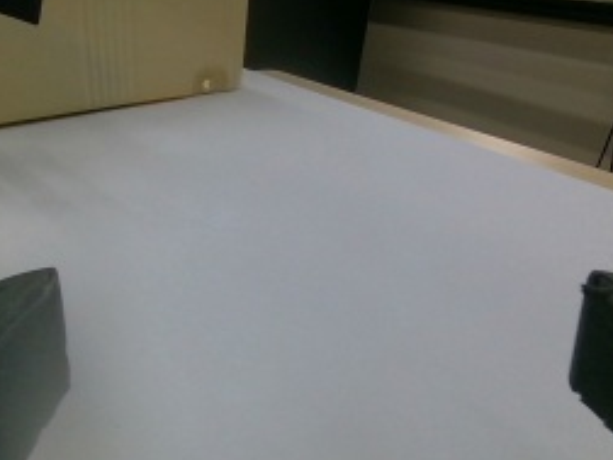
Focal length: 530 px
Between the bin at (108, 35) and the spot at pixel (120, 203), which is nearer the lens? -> spot at pixel (120, 203)
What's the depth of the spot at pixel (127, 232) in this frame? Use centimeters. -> 31.7
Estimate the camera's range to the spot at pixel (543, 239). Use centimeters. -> 34.2
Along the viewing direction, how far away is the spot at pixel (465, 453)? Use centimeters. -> 19.3
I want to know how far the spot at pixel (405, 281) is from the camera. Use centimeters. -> 29.1
